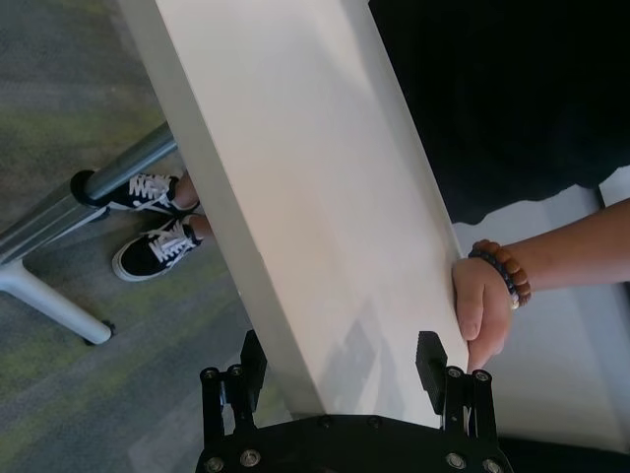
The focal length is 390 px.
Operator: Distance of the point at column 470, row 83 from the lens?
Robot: The depth is 47.1 centimetres.
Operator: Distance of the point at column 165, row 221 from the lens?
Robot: The depth is 105.7 centimetres.
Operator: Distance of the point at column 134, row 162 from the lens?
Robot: The depth is 41.6 centimetres.
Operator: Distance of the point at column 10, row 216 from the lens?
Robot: The depth is 77.0 centimetres.
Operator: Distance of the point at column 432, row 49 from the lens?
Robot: The depth is 48.6 centimetres.
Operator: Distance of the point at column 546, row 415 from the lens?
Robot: The depth is 133.4 centimetres.
